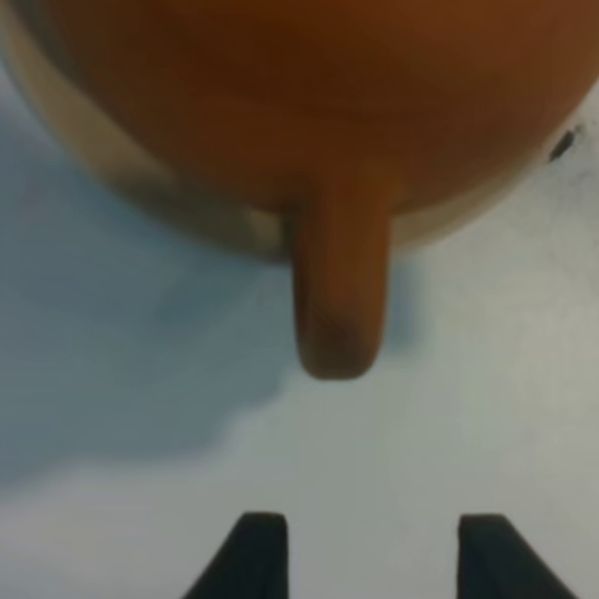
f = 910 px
Measure the width of the handle from the image.
0.013 m
camera to the handle distance pls
A) 0.054 m B) 0.120 m
B
